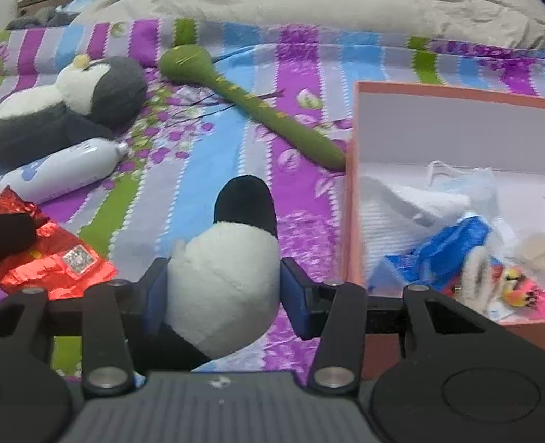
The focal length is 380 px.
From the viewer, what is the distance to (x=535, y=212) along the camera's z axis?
40.9 centimetres

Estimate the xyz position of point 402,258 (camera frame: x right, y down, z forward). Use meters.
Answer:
(0.112, 0.034, 0.320)

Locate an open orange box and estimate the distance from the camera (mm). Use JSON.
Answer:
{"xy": [470, 96], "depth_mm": 400}

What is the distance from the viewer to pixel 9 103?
1.539 ft

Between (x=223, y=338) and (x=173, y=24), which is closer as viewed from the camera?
(x=223, y=338)

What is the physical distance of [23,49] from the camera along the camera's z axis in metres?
0.730

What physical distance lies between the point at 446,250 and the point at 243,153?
298 mm

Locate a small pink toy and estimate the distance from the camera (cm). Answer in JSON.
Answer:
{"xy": [528, 289], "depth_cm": 31.1}

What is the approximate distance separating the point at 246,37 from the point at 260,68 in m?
0.096

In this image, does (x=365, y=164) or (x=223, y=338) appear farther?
(x=365, y=164)

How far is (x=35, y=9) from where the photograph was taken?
4.545 feet

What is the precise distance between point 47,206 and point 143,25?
458mm

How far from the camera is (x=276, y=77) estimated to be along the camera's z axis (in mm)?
640

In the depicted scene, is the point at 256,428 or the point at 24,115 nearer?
the point at 256,428

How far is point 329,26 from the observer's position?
0.678 meters

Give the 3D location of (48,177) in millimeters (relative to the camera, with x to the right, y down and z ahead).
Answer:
(-297, -53, 451)

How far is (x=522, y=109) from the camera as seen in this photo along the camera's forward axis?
15.54 inches

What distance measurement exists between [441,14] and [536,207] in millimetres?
509

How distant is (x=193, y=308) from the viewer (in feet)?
0.404
